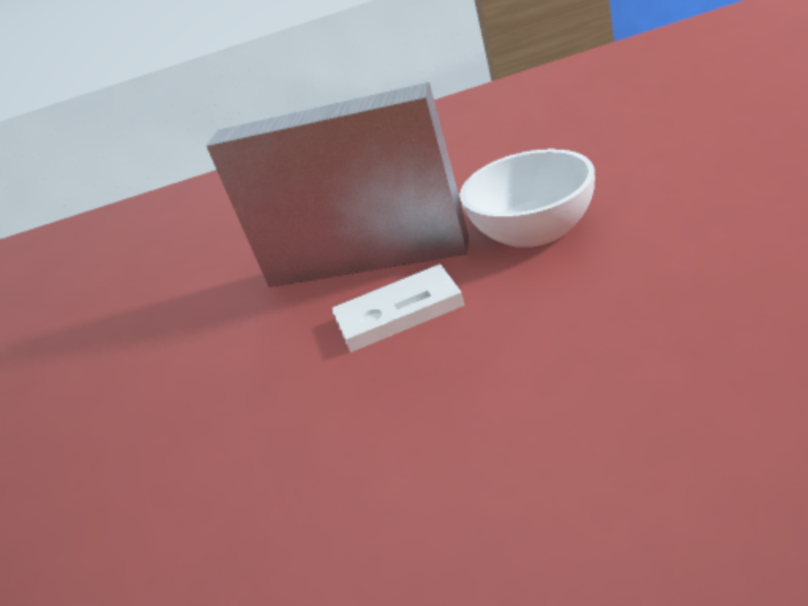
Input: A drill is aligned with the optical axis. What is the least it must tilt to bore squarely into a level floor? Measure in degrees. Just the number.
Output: 57
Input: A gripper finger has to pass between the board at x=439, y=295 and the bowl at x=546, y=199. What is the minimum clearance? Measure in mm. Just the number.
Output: 41
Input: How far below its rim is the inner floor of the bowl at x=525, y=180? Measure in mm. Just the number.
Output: 36
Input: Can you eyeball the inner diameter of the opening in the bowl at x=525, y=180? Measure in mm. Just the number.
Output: 95
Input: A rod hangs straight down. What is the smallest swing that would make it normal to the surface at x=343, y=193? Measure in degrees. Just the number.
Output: 90
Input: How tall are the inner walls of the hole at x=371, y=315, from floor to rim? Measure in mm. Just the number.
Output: 4
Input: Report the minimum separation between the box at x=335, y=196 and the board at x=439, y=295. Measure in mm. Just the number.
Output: 26
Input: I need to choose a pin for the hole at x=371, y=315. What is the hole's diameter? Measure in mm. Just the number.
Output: 16
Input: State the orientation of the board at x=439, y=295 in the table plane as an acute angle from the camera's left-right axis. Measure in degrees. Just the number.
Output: 17
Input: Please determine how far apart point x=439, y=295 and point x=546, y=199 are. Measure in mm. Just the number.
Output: 148
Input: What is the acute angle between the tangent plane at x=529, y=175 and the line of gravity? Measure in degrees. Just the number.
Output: 23
